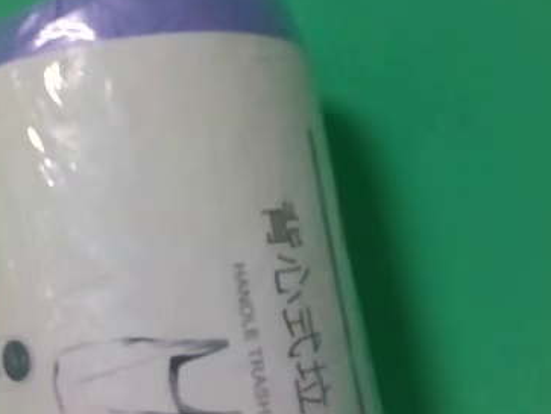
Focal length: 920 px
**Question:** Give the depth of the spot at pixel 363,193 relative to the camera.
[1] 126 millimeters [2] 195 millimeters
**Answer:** [2] 195 millimeters

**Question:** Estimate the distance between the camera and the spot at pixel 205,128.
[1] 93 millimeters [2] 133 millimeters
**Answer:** [2] 133 millimeters

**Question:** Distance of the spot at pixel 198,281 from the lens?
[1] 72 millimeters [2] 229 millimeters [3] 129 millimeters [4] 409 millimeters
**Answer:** [3] 129 millimeters

